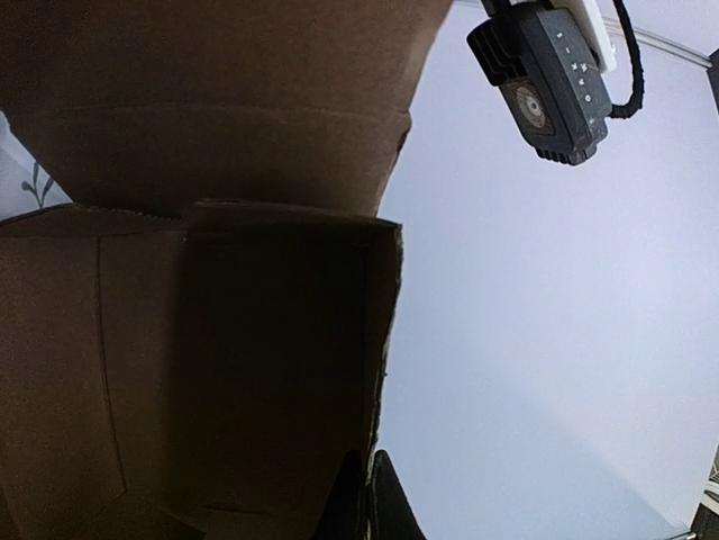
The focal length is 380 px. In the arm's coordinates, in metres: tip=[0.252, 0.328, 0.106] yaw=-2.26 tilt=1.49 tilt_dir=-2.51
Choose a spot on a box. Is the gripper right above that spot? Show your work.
Box: at (193, 362)
Spot straight below the gripper: (47, 401)
Error right in the image ≈ 0.038 m
Error up in the image ≈ -0.014 m, after correcting for the viewing angle (in raw pixels, the point is above the landing spot)
Image right, in the arm's axes = (cos(yaw), sin(yaw)) = (cos(-2.26), sin(-2.26)) = (-0.636, -0.772)
Image up, in the arm's axes = (-sin(yaw), cos(yaw)) = (0.772, -0.636)
Move = error right * image right + error up * image up = 0.038 * (-0.636, -0.772) + (-0.014) * (0.772, -0.636) = (-0.035, -0.020) m
Goal = tip + move = (0.252, 0.328) + (-0.035, -0.020) = (0.217, 0.308) m
Distance to move = sqrt((-0.035)^2 + (-0.020)^2) = 0.040 m
Lined up (within 0.02 m)? 0.040 >= 0.02, so no
